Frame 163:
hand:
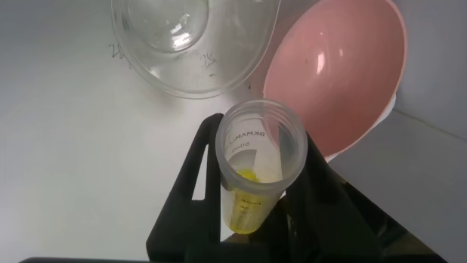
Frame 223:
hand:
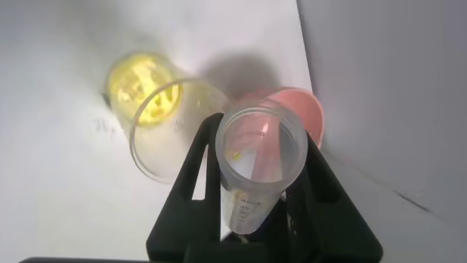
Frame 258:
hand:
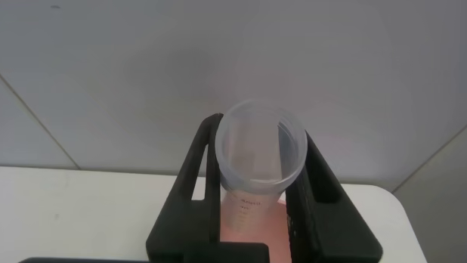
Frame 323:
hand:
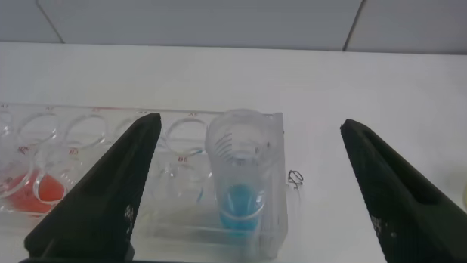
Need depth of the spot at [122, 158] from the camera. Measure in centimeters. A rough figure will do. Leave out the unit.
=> 9
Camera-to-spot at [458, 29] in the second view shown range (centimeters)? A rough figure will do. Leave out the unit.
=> 19
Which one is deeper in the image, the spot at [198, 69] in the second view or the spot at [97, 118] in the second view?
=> spot at [198, 69] in the second view
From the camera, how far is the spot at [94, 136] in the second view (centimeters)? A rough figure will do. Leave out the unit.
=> 23
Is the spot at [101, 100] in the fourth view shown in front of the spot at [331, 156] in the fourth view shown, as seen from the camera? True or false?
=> false
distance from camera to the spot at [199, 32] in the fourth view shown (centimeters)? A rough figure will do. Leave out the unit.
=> 32
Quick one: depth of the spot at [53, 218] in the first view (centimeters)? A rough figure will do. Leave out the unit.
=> 24
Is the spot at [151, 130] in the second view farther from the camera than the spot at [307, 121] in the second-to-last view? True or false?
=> true
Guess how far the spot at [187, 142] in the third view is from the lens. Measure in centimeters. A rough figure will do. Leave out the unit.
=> 25
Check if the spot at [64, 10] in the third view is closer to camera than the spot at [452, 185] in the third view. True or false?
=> true
